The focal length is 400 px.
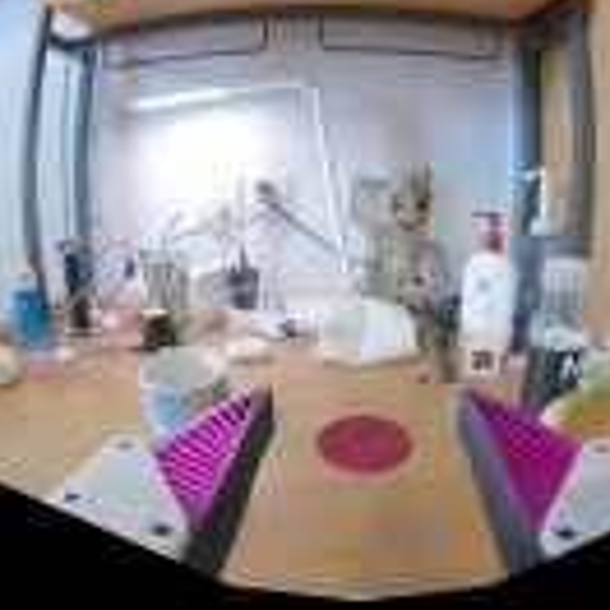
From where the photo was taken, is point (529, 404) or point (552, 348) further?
point (529, 404)

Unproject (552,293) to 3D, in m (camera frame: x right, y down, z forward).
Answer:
(0.183, -0.002, 0.263)

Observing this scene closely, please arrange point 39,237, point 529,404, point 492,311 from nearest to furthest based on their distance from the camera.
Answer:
point 529,404 < point 492,311 < point 39,237

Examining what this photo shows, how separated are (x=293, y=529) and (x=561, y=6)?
2.421 feet

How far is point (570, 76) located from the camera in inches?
16.39

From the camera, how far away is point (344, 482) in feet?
1.07

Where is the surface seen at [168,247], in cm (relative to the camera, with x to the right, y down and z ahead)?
(-26.6, -10.2, 74.6)

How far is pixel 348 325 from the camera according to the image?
1.762ft

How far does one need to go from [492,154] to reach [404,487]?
0.61 m

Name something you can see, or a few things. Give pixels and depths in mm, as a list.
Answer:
- red coaster (367, 445): 371 mm
- white bottle (487, 293): 497 mm
- desk (353, 542): 258 mm

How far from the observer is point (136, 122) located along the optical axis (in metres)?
0.68

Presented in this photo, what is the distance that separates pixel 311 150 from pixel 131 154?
36.0 cm

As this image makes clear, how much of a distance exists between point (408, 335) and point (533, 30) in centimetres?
53.0

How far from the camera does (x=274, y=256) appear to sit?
74.0 cm

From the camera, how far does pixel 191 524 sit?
0.247 ft

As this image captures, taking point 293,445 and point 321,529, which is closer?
point 321,529

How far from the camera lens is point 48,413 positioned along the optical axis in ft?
1.28

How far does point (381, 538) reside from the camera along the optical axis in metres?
0.26
